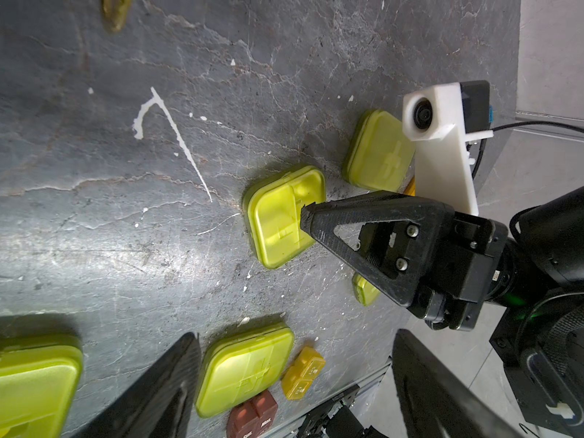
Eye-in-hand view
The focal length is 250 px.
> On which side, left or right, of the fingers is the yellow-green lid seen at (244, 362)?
Left.
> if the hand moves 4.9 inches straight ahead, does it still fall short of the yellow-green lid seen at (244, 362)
No.
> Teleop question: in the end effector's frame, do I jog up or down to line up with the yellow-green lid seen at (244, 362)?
Down.
